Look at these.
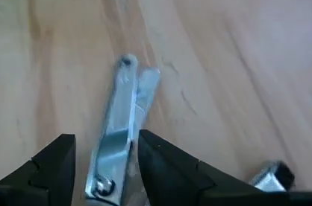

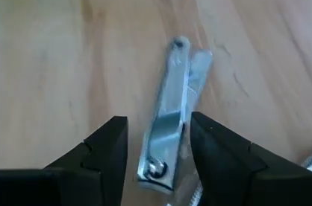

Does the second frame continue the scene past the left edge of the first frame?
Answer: Yes.
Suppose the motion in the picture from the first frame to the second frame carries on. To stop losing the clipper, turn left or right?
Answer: Right.
